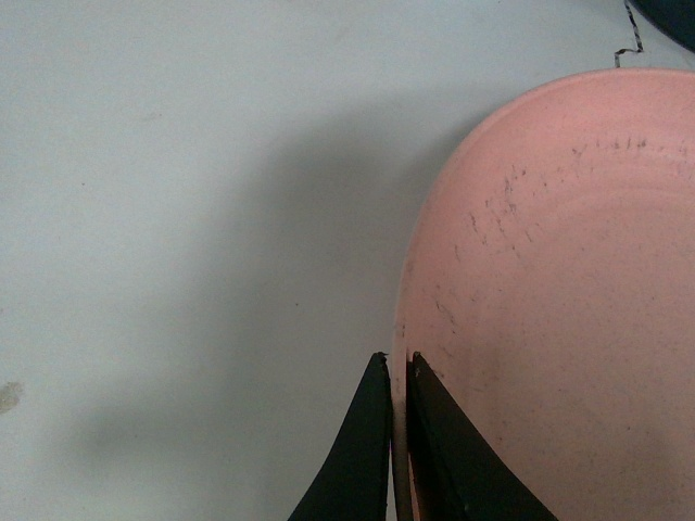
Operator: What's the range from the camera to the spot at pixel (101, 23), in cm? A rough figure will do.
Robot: 19
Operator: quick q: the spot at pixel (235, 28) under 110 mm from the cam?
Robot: no
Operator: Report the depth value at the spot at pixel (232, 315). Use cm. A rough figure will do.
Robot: 15
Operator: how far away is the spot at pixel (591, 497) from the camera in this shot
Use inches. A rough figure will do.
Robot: 5
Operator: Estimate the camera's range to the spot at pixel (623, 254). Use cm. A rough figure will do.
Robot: 15
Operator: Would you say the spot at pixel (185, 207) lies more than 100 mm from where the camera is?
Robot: yes
